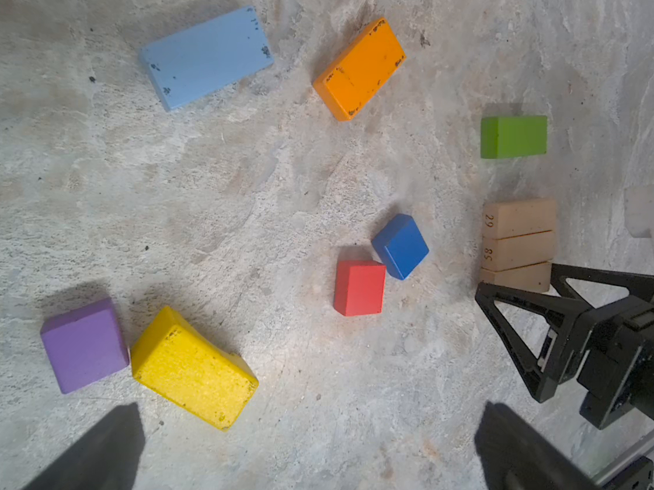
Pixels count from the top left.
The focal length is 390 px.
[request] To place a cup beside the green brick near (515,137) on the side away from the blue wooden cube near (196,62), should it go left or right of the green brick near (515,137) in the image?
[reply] right
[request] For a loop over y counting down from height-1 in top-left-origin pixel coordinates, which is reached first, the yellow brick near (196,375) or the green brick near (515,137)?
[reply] the yellow brick
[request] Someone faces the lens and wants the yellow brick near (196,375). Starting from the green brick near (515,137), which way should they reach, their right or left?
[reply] right
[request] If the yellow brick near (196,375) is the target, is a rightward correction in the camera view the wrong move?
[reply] yes
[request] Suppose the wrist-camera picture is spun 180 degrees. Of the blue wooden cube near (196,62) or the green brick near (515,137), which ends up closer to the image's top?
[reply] the green brick
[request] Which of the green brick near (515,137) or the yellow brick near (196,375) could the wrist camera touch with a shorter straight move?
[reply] the yellow brick
